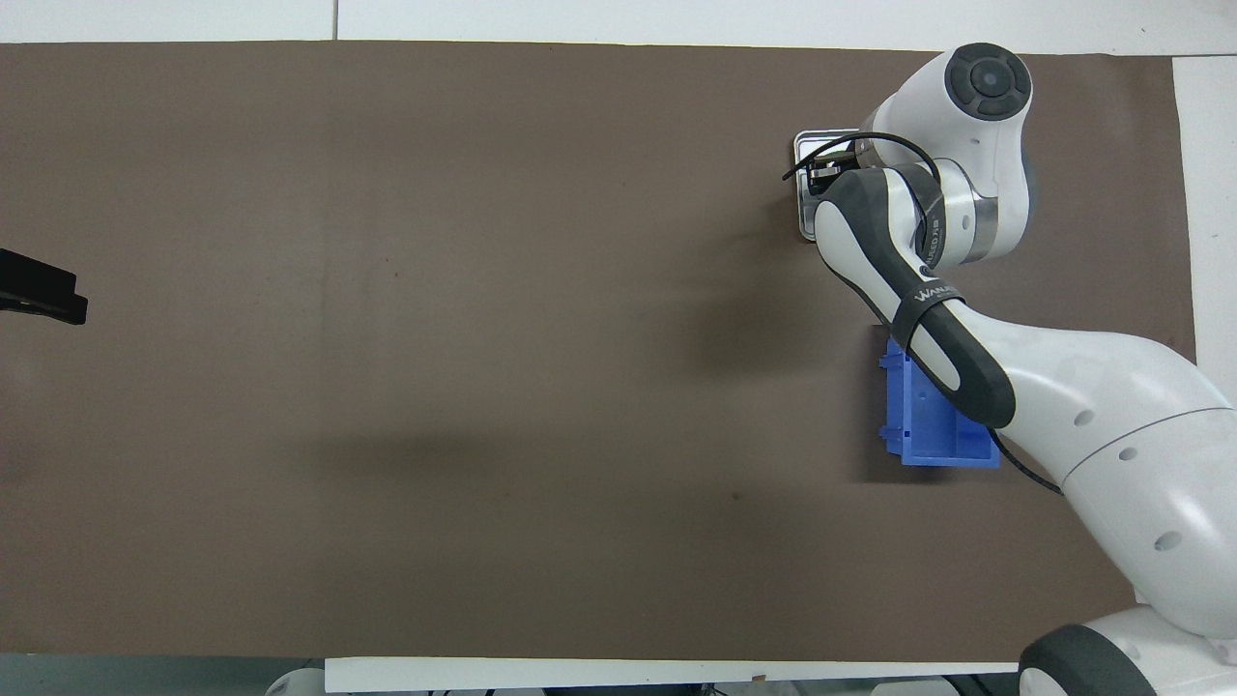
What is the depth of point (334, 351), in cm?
84.6
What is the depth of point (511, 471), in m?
0.838
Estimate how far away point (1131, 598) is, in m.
0.827
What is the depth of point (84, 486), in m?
0.838
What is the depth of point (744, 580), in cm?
82.7
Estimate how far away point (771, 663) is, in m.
0.818
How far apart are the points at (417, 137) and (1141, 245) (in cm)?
96.7
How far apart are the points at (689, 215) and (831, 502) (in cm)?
41.1
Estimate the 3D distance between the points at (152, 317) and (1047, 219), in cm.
117.3
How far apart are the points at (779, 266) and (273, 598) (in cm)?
75.8
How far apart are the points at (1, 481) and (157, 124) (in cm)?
49.6
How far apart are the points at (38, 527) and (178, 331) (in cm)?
29.1
